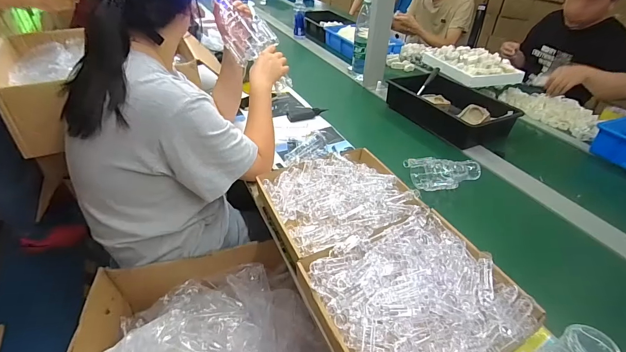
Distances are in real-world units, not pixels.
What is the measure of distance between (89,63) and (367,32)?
1016mm

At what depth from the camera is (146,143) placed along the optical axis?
62.1 centimetres

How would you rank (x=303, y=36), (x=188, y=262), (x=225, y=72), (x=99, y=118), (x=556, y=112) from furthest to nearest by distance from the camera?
(x=303, y=36) > (x=556, y=112) > (x=225, y=72) > (x=188, y=262) > (x=99, y=118)

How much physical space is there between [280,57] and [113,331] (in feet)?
2.504

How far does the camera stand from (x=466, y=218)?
101.5cm

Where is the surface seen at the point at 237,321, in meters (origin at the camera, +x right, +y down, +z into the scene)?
(-0.181, 0.352, 0.792)

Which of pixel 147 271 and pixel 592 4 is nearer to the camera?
pixel 147 271

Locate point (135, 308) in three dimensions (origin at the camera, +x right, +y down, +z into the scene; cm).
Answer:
(-46.2, 34.7, 87.7)

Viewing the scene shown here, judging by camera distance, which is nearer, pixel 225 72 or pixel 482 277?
pixel 482 277

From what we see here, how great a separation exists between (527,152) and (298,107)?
0.978 metres

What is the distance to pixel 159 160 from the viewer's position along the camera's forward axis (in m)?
0.644

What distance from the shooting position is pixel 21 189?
144.4 cm

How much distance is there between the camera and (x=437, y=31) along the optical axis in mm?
1939

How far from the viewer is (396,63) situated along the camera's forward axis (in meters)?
1.571

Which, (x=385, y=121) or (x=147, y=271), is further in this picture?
(x=385, y=121)

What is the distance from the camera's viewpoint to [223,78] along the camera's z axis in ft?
3.221

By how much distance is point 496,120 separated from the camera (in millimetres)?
965

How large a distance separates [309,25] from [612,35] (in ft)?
4.654

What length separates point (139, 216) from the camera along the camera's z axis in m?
0.719

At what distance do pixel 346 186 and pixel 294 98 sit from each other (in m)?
0.595

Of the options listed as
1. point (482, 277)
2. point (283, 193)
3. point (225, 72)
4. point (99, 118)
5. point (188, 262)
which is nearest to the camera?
point (482, 277)

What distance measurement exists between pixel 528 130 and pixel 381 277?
1083mm

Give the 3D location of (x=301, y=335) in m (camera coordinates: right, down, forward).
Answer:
(-0.025, 0.376, 0.766)
